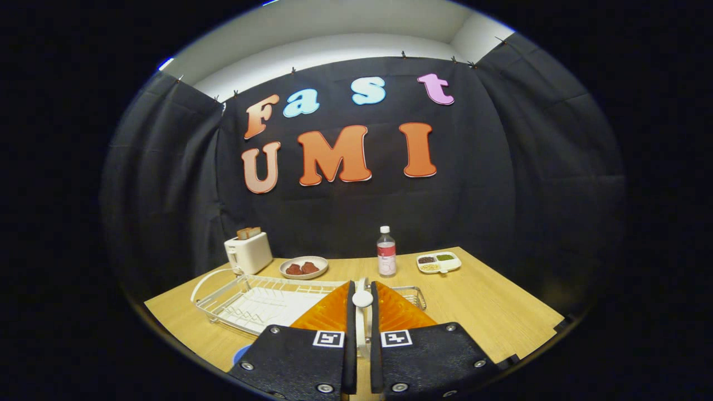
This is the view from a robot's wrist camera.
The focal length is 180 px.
Which is closer to the camera if you compare the point at (232, 318) and the point at (498, 110)?
Answer: The point at (232, 318) is nearer.
Q: distance between the point at (355, 257) and the point at (410, 98) (centimetres)? No need to be exact.
Answer: approx 95 cm
What distance is the point at (410, 98) from the camera at (centimetres)? No need to be exact.
Answer: Maybe 75 cm.
what is distance between the point at (209, 223) and the point at (424, 199)
(in centimetres) No need to be exact.
Answer: The distance is about 123 cm.
How far does the point at (209, 223) lie from the point of view of this shot (centimetres)? No need to be exact.
Answer: Depth: 82 cm.
